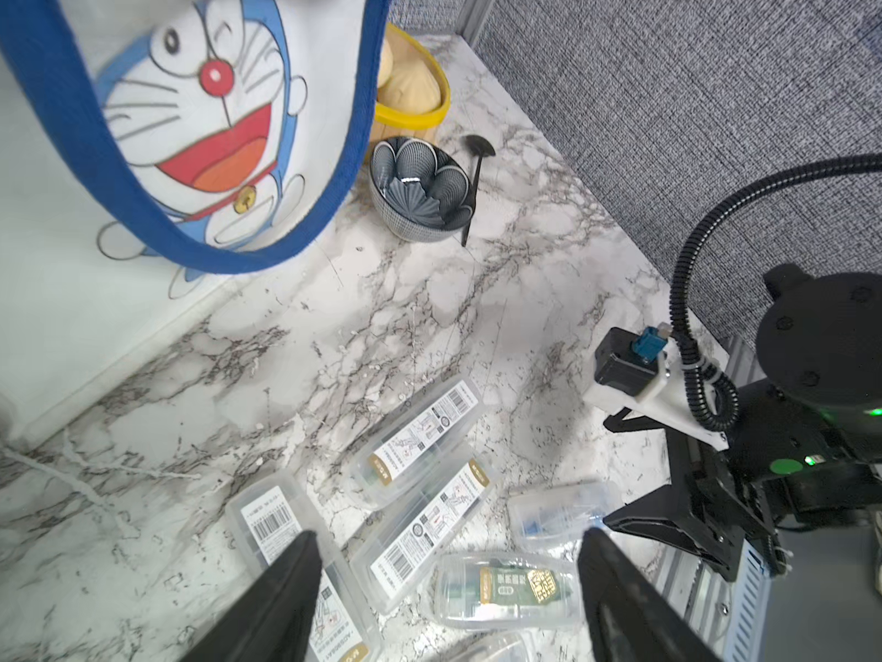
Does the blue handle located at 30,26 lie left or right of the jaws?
Left
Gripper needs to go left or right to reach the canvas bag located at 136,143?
Left
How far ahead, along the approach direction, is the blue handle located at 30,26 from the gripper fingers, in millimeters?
About 56 millimeters
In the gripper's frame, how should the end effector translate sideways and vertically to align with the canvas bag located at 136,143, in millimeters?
Left 131 millimeters, then up 86 millimeters
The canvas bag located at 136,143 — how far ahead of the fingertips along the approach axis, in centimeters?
About 11.4 centimeters
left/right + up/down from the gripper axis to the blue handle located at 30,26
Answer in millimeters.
Left 106 millimeters, then up 112 millimeters
